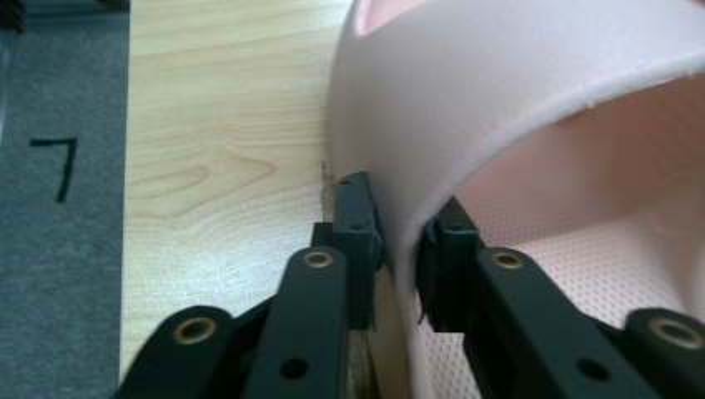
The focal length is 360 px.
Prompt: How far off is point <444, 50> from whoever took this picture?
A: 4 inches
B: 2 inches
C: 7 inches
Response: A

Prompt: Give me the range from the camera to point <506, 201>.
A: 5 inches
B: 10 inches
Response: A

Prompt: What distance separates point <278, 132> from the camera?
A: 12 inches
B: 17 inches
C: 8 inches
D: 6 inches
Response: D

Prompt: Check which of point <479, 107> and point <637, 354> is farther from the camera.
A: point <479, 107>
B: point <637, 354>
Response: A

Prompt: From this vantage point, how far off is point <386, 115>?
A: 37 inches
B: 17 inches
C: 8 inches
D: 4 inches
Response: D

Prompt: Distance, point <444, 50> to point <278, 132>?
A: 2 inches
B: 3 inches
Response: B

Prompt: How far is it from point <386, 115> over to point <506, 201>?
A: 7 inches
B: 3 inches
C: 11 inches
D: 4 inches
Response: B

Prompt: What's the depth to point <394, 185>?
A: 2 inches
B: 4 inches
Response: B

